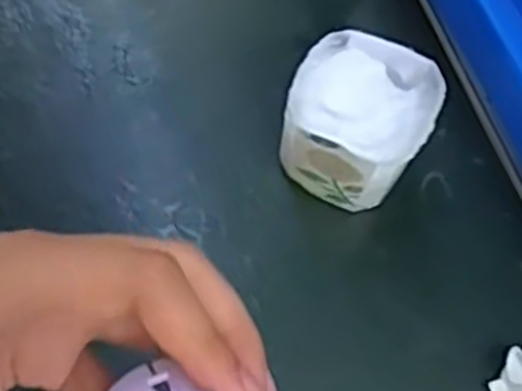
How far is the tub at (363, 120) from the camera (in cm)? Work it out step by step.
Edges: (389, 40), (322, 200)
Real size ≈ 8.7 cm
Apparent size = sqrt((389 - 322)^2 + (200 - 40)^2) = 173 px
Focal length ≈ 800 px
Distance from the camera = focal length * real size / apparent size = 800 * 8.7 / 173 = 40.2 cm
